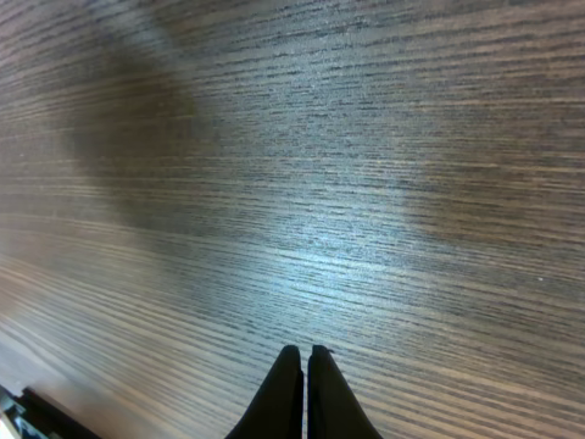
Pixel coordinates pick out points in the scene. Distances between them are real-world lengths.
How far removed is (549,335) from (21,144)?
0.249m

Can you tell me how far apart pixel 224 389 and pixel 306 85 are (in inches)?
6.60

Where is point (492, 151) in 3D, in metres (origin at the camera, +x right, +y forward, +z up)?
(0.044, 0.085, 0.015)

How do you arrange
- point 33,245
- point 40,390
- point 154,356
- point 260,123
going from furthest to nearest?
point 40,390 > point 33,245 > point 154,356 > point 260,123

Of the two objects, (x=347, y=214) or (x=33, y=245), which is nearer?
(x=347, y=214)

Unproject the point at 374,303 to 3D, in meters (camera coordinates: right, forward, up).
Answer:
(0.026, 0.124, -0.026)

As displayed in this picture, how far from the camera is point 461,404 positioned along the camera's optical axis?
0.123m

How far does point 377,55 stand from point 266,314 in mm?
106

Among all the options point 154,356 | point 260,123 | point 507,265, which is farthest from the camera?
point 154,356

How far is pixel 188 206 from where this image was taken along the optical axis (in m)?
0.156

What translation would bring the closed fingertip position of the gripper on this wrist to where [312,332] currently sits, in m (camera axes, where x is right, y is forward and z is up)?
(0.005, 0.053, -0.007)

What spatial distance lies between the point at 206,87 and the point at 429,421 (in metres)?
0.133

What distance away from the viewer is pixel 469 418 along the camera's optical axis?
123 mm

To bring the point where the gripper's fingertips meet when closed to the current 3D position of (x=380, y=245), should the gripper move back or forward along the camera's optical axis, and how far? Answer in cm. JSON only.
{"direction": "forward", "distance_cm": 1.8}

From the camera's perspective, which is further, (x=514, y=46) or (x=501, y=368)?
(x=501, y=368)

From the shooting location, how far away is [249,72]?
112mm

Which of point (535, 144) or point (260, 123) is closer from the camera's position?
point (535, 144)

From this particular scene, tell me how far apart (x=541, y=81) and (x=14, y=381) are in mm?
706

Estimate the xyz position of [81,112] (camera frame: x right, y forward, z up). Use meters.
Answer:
(-0.089, 0.168, 0.045)

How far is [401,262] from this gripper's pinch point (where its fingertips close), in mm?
40

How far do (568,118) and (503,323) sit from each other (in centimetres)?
5.4

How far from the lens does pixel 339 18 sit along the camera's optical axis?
3.59 inches

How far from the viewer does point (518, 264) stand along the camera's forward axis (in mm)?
93

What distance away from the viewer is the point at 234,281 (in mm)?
160

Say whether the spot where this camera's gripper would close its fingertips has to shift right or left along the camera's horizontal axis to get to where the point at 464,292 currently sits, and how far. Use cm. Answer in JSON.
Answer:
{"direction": "right", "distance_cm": 4.4}

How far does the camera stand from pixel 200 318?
18.9 centimetres

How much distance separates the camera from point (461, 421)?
0.413 ft
